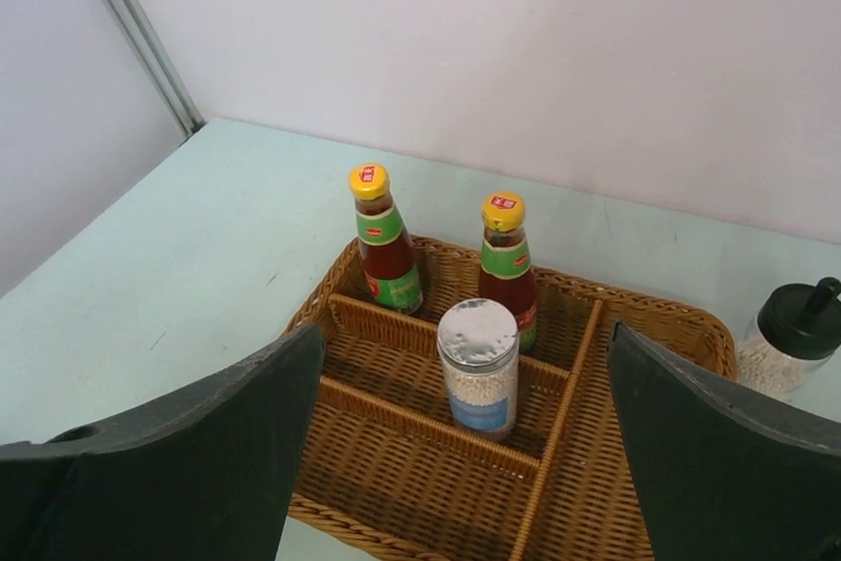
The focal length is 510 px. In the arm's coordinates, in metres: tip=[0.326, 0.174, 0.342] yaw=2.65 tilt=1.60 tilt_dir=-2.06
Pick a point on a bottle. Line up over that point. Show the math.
Bottle: pixel (386, 250)
Going straight down, the gripper lands: below the image
Error right in the image ≈ -0.089 m
Error up in the image ≈ 0.232 m
Image right, in the arm's axes = (cos(yaw), sin(yaw)) = (cos(2.65), sin(2.65)) = (-0.882, 0.472)
Image up, in the arm's axes = (-sin(yaw), cos(yaw)) = (-0.472, -0.882)
Move = error right × image right + error up × image up = -0.089 × (-0.882, 0.472) + 0.232 × (-0.472, -0.882) = (-0.031, -0.247) m
New position = tip + move = (0.326, 0.174) + (-0.031, -0.247) = (0.295, -0.073) m
Distance to move = √((-0.031)² + (-0.247)²) = 0.249 m
Lined up already (within 0.02 m)? 0.249 ≥ 0.02, so no
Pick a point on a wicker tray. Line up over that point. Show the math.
Wicker tray: pixel (421, 491)
Going straight down, the gripper lands: below the image
Error right in the image ≈ -0.067 m
Error up in the image ≈ 0.062 m
Image right, in the arm's axes = (cos(yaw), sin(yaw)) = (cos(2.65), sin(2.65)) = (-0.882, 0.472)
Image up, in the arm's axes = (-sin(yaw), cos(yaw)) = (-0.472, -0.882)
Move = error right × image right + error up × image up = -0.067 × (-0.882, 0.472) + 0.062 × (-0.472, -0.882) = (0.030, -0.086) m
New position = tip + move = (0.326, 0.174) + (0.030, -0.086) = (0.356, 0.088) m
Distance to move = √(0.030² + (-0.086)²) = 0.091 m
Lined up already (within 0.02 m)? 0.091 ≥ 0.02, so no
